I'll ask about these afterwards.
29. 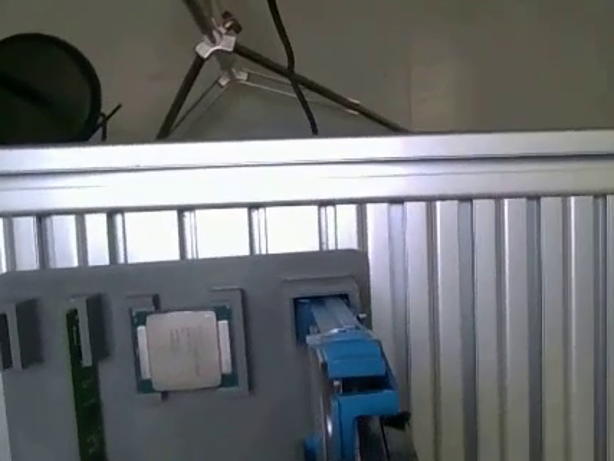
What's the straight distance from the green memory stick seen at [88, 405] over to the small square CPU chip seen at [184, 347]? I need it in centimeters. about 6.1cm
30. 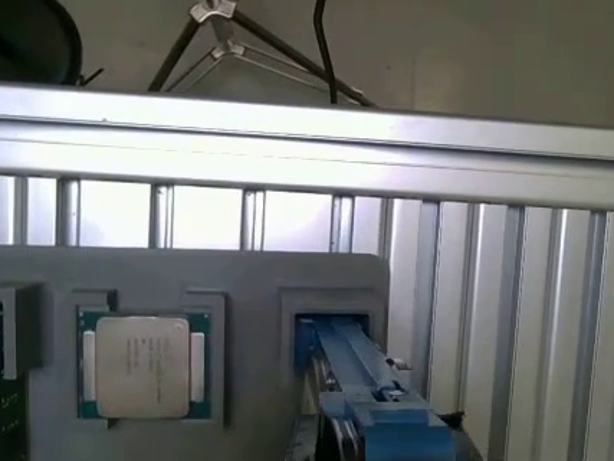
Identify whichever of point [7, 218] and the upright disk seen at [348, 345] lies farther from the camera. point [7, 218]
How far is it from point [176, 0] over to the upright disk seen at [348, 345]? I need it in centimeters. about 99.2cm
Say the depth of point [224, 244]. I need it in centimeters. about 25.6cm
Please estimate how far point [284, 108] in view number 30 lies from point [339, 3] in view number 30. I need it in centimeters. about 88.9cm
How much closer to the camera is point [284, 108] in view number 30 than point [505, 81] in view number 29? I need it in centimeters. 87.3cm
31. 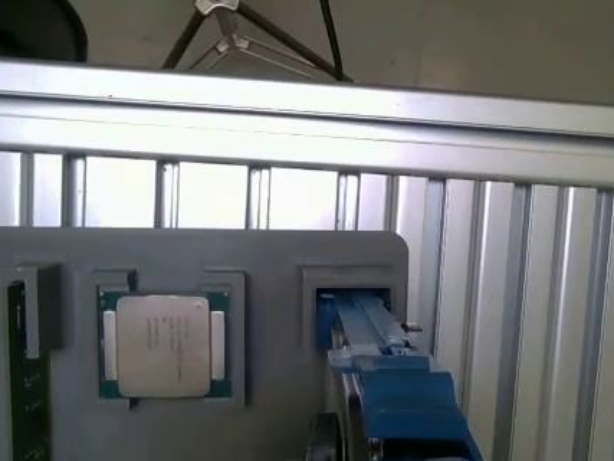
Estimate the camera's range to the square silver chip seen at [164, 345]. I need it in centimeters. about 23.4cm
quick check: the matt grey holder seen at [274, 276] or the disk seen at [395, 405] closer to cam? the disk
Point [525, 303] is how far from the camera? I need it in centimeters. about 26.2cm
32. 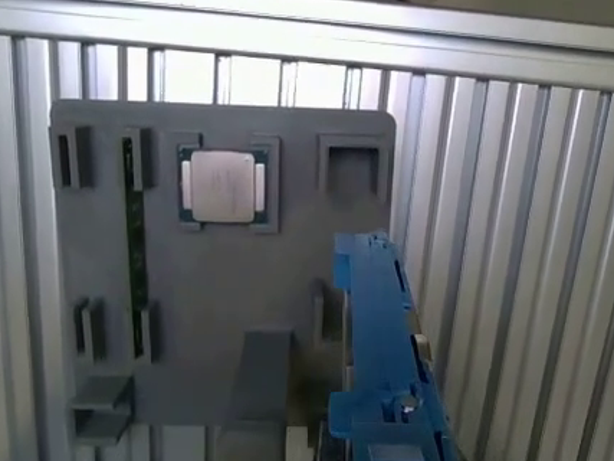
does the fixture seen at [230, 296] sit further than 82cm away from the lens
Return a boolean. false
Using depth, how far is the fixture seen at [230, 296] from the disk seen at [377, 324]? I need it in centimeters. about 19.6cm
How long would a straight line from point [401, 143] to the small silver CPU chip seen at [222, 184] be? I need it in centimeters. about 11.5cm
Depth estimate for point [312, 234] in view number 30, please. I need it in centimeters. about 25.8cm
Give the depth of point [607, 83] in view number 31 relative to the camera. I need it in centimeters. about 107.6cm
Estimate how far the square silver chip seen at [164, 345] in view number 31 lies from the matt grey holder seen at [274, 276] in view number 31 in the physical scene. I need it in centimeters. about 5.4cm
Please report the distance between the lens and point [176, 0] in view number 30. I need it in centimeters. about 105.0cm
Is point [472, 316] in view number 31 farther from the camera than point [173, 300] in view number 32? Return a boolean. false
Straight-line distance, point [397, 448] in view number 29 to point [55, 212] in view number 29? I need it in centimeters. about 25.6cm
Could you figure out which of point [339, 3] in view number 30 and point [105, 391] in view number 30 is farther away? point [339, 3] in view number 30
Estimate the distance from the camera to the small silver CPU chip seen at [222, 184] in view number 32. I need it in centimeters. about 34.5cm
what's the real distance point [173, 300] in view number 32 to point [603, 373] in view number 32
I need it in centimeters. about 30.9cm
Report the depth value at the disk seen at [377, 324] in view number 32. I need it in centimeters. about 18.8cm
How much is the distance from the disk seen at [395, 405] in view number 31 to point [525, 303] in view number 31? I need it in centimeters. about 16.2cm
